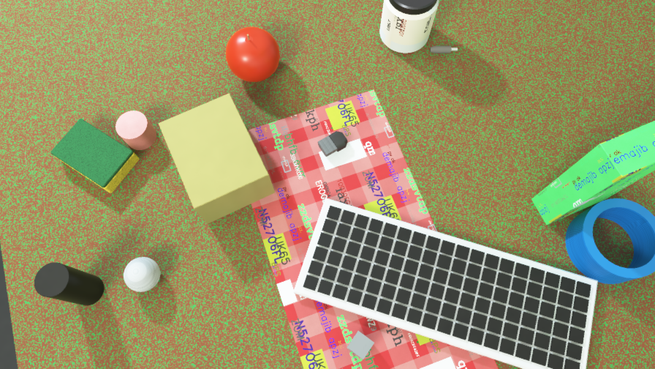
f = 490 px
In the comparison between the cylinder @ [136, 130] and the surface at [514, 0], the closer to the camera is the cylinder @ [136, 130].
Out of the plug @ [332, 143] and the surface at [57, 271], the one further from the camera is the plug @ [332, 143].
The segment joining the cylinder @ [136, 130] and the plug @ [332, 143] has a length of twenty-seven centimetres.
